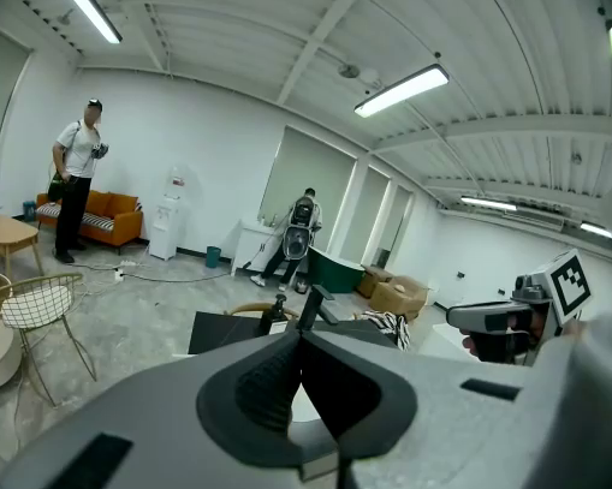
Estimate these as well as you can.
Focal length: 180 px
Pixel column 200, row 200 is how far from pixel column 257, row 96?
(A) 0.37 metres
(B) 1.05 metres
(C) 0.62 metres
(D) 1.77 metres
D
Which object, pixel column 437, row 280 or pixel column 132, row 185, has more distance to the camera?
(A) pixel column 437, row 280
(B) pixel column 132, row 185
A
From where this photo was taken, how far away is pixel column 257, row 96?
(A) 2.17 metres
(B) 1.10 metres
A
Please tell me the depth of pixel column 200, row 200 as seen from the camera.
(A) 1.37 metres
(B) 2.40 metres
B
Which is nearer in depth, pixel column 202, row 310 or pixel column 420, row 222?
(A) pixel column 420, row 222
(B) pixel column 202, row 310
B
